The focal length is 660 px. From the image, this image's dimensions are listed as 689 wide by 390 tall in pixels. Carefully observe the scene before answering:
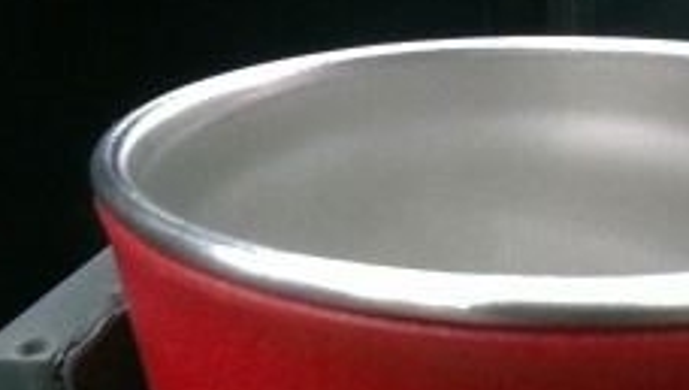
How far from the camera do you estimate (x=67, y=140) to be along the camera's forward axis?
3.392ft

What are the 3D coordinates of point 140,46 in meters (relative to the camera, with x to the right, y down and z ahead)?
(-0.294, -0.220, 1.040)

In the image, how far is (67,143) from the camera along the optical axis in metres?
1.035

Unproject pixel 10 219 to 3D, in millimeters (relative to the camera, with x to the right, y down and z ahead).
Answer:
(-464, 35, 1025)

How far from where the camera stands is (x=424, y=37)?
1269 millimetres

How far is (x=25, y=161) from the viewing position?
101.9 centimetres

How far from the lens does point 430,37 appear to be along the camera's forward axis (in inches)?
50.17

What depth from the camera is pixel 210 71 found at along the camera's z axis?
3.563 ft

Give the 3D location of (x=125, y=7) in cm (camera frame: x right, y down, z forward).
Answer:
(-31.0, -27.2, 102.1)

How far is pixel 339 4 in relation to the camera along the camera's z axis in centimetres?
116.3

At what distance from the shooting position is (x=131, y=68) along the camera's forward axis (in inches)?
41.03

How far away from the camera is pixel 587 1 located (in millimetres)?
1348
